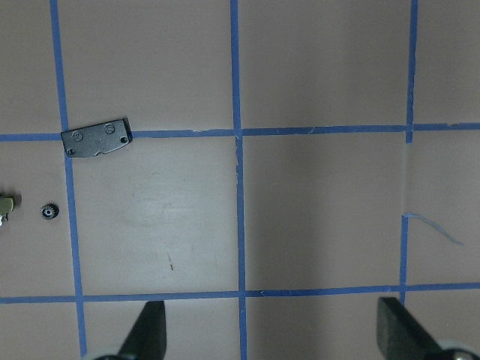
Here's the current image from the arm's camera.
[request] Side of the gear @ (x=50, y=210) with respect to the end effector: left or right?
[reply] Left.
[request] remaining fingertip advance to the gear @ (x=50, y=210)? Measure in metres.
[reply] 0.327 meters.
